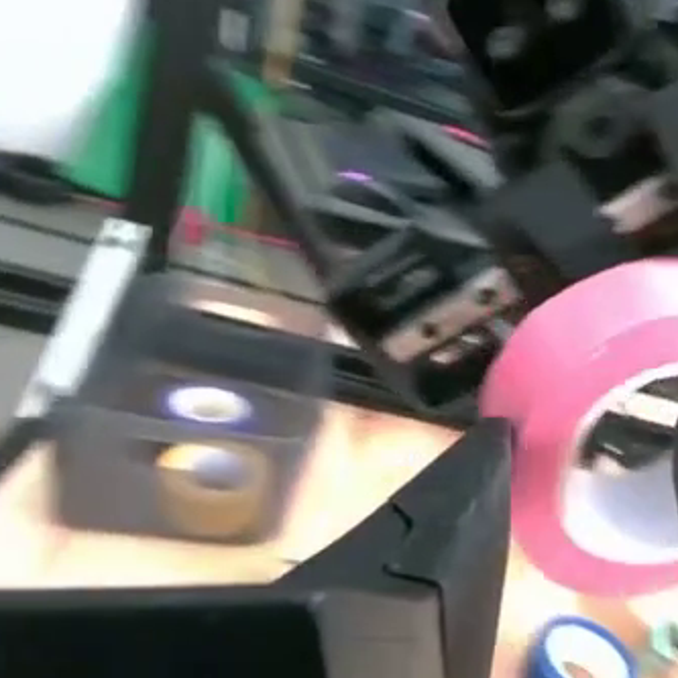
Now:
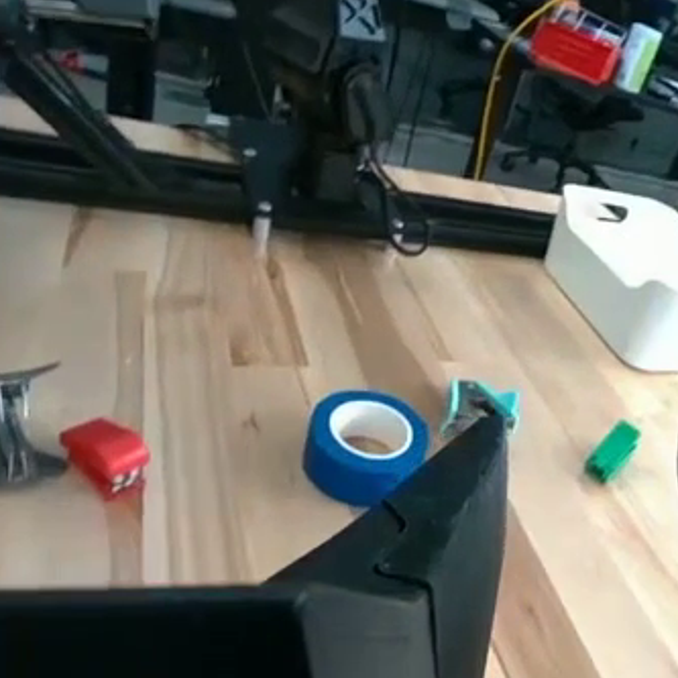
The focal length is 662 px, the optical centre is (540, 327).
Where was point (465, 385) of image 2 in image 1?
[669, 626]
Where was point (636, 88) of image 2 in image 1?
out of view
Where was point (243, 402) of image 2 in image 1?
hidden
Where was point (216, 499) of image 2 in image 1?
out of view
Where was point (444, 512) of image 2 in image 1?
on the gripper
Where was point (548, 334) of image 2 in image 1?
out of view
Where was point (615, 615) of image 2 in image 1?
out of view
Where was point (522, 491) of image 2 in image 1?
out of view
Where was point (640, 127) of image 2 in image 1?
out of view
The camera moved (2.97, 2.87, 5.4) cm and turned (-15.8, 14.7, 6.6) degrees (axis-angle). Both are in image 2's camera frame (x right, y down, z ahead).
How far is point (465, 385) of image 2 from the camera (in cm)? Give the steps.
Match in image 1: (669, 626)
Lens distortion: small
Without the rotation = (669, 626) rotated by (15.8, -14.7, -6.6) degrees = (514, 416)
Shift in x = 514 - 465 = 49 px
Pixels from centre = 514 - 540 = -26 px
Depth = (focal length * move right - pixels from centre * move ahead) / shift = (662 * 2.97 - (-26) * 5.4) / 49 = (1966.14 - (-140.4)) / 49 = 2106.54 / 49 = 43.0 cm
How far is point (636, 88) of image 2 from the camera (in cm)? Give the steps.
Match in image 1: out of view, so can't triangulate
Depth ≈ 233.7 cm
